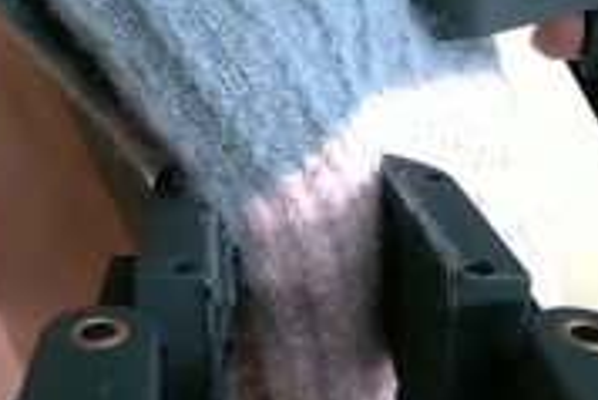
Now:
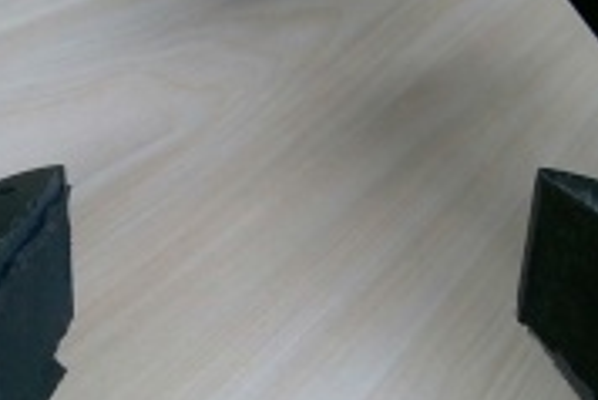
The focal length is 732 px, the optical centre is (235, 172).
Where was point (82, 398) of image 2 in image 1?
hidden
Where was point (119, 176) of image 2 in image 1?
hidden
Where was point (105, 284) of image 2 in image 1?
hidden
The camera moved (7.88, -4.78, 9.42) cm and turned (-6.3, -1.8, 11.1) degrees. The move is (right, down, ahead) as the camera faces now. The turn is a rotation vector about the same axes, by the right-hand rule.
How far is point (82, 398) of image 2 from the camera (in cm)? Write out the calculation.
Match in image 1: hidden, so can't triangulate
Estimated depth ≈ 21.8 cm
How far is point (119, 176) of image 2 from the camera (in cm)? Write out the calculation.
Match in image 1: hidden, so can't triangulate
Estimated depth ≈ 25.6 cm
